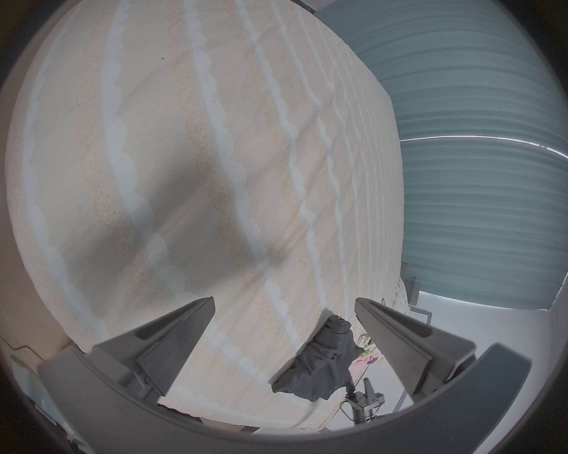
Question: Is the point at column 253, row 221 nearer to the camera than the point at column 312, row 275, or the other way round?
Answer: point at column 253, row 221

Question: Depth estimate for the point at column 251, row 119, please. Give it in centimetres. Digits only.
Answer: 12.3

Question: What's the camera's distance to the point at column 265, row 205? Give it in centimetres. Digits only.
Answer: 14.6

